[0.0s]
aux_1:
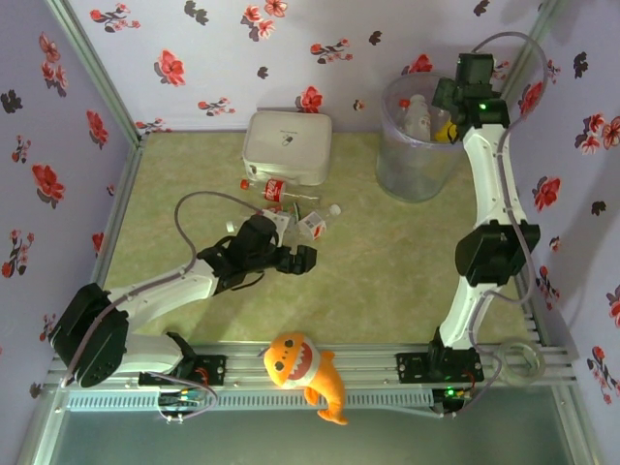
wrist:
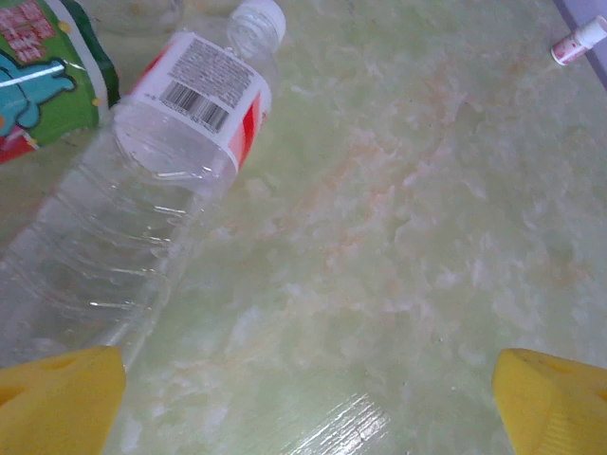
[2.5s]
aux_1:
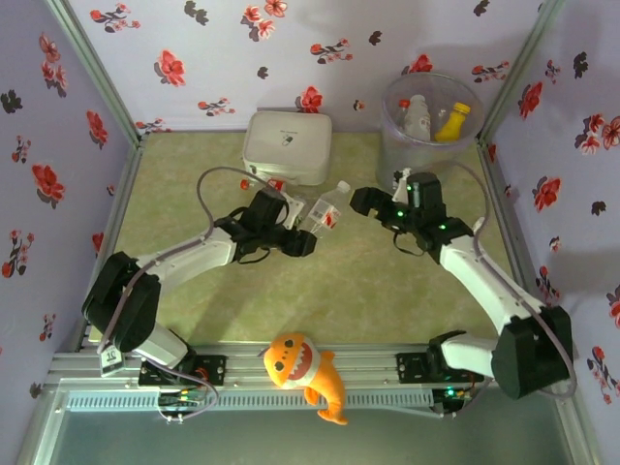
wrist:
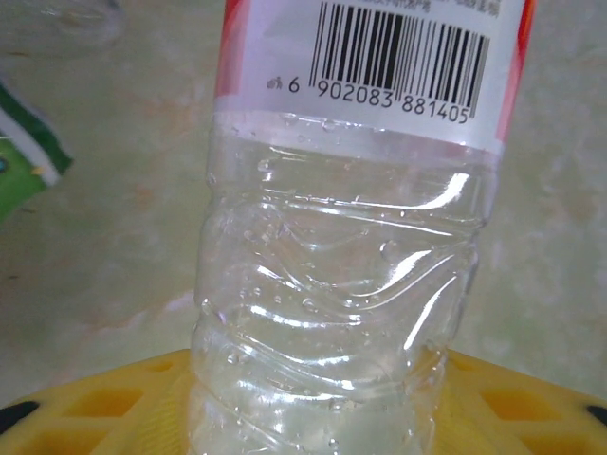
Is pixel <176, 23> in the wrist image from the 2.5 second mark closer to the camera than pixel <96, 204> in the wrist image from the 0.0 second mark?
no
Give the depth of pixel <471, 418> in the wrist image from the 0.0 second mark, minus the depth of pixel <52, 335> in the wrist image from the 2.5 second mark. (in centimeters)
8 centimetres
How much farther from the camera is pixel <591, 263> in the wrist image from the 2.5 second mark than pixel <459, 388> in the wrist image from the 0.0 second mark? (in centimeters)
6 centimetres
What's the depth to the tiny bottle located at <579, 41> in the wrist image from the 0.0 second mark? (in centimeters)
43 centimetres
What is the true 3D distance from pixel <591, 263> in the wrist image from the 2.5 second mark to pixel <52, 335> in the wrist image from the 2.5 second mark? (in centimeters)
38 centimetres
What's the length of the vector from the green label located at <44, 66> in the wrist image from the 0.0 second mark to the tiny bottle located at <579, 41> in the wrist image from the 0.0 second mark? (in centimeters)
53 centimetres
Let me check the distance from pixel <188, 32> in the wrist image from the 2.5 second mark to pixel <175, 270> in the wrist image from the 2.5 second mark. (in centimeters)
14 centimetres
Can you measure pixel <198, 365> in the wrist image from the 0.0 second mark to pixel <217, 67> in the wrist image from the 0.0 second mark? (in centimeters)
15 centimetres
